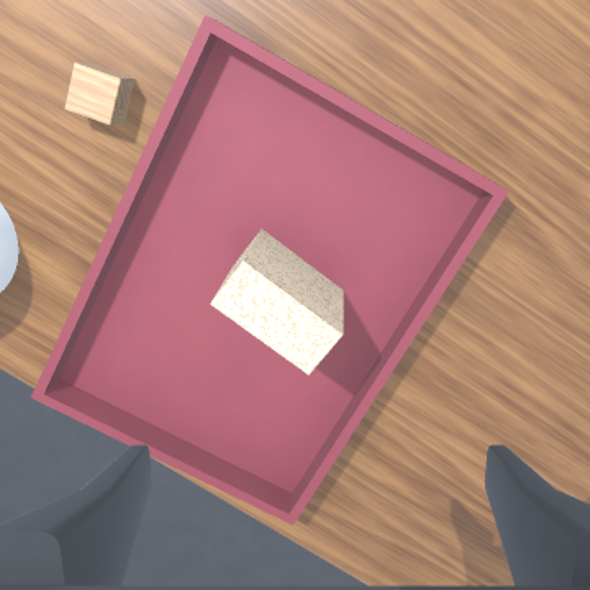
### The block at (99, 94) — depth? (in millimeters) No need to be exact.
404 mm

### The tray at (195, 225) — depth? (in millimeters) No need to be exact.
454 mm

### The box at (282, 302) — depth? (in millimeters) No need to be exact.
375 mm

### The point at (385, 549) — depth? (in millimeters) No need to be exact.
534 mm

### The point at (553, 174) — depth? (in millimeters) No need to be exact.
437 mm

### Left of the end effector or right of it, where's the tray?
Left

